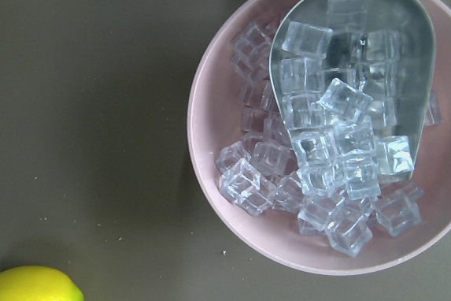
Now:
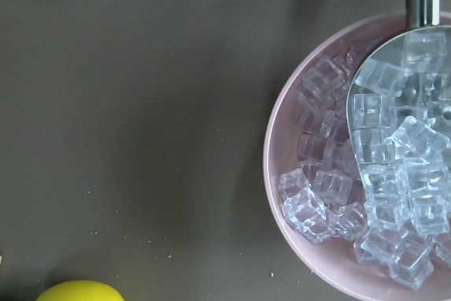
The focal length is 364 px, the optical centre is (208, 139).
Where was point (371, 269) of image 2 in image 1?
[313, 240]
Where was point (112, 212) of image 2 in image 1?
[59, 196]
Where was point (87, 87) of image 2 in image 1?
[28, 71]
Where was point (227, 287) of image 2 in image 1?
[179, 267]
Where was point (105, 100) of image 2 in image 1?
[46, 83]
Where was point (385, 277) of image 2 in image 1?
[326, 247]
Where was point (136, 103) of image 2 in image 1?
[78, 85]
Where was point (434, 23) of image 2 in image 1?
out of view
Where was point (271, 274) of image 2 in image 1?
[223, 252]
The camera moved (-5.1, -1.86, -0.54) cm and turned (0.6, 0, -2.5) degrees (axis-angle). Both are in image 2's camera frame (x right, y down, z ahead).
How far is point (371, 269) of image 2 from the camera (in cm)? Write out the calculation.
Match in image 1: (313, 240)
Lens distortion: small
Corrected for the turn = (313, 240) rotated by (-0.6, 0, 2.5) degrees = (309, 249)
Parallax in x = 309 - 371 = -62 px
Pixels from centre = 309 - 208 = 101 px
Depth = (focal length * move right - pixels from centre * move ahead) / parallax = (364 * (-5.1) - 101 * (-0.54)) / (-62) = (-1856.4 - (-54.54)) / (-62) = -1801.86 / (-62) = 29.1 cm
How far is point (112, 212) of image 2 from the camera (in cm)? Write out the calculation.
Match in image 1: (59, 196)
Lens distortion: small
Corrected for the turn = (59, 196) rotated by (-0.6, 0, 2.5) degrees = (56, 193)
Parallax in x = 56 - 112 = -56 px
Pixels from centre = 56 - 208 = -152 px
Depth = (focal length * move right - pixels from centre * move ahead) / parallax = (364 * (-5.1) - (-152) * (-0.54)) / (-56) = (-1856.4 - 82.08) / (-56) = -1938.48 / (-56) = 34.6 cm
